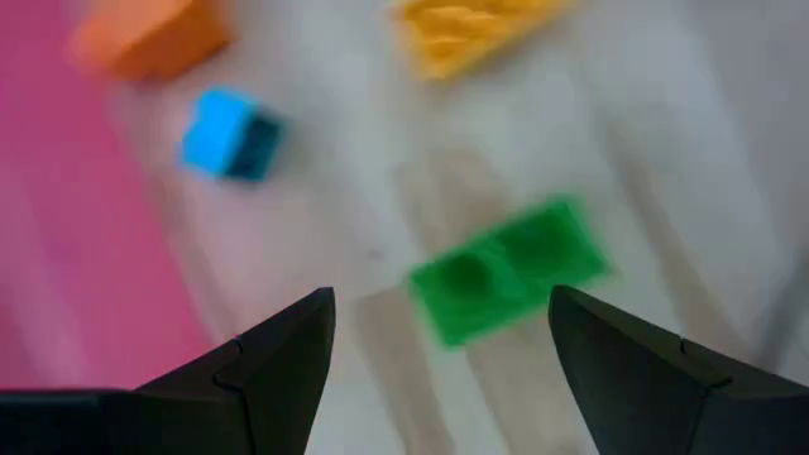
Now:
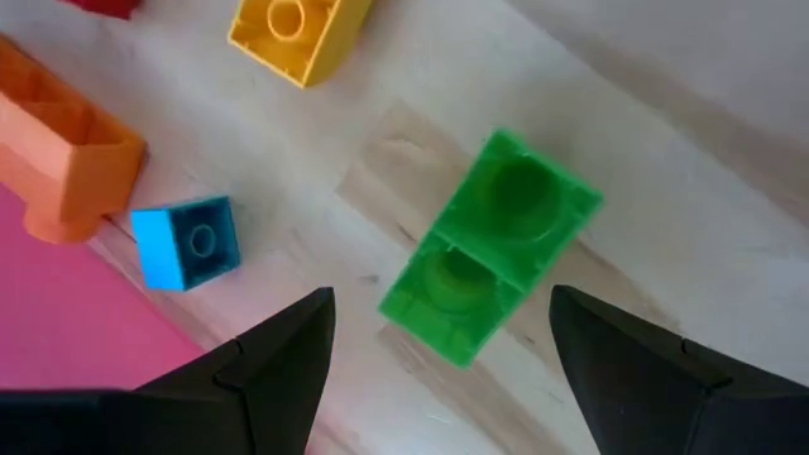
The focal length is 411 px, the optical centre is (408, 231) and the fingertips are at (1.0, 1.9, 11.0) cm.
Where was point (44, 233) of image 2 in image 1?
[97, 54]
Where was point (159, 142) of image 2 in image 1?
[252, 44]
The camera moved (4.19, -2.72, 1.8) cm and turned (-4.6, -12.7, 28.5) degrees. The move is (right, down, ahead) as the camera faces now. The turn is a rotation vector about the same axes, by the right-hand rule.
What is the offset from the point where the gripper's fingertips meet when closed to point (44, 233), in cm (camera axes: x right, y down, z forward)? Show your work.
Match in image 1: (97, 54)
Lens distortion: small
Corrected for the turn = (97, 54) rotated by (4.6, 12.7, -28.5) degrees = (168, 175)
Shift in x = 168 - 44 = 124 px
Pixels from centre = 168 - 408 = -240 px
Depth = (focal length × move right - pixels from centre × move ahead) / shift = (411 × 4.19 - (-240) × 1.8) / 124 = (1722.09 - (-432)) / 124 = 2154.09 / 124 = 17.4 cm
Right of the camera ≈ -15.6 cm
Down from the camera ≈ 0.1 cm
From the fingertips = (right, down, depth) - fingertips = (-15.6, 0.1, 17.4) - (1.0, 1.9, 11.0) = (-16.6, -1.8, 6.4) cm
Between the fingers? no
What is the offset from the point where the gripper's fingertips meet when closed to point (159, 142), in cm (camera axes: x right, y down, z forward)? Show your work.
Match in image 1: (252, 44)
Lens distortion: small
Corrected for the turn = (252, 44) rotated by (4.6, 12.7, -28.5) degrees = (270, 93)
Shift in x = 270 - 159 = 111 px
Pixels from centre = 270 - 408 = -138 px
Depth = (focal length × move right - pixels from centre × move ahead) / shift = (411 × 4.19 - (-138) × 1.8) / 111 = (1722.09 - (-248.4)) / 111 = 1970.49 / 111 = 17.8 cm
Right of the camera = (x - centre x) × depth / focal length = (159 - 408) × 17.8 / 411 = -10.8 cm
Down from the camera = (y - centre y) × depth / focal length = (142 - 231) × 17.8 / 411 = -3.9 cm
From the fingertips = (right, down, depth) - fingertips = (-10.8, -3.9, 17.8) - (1.0, 1.9, 11.0) = (-11.8, -5.8, 6.8) cm
Between the fingers? no
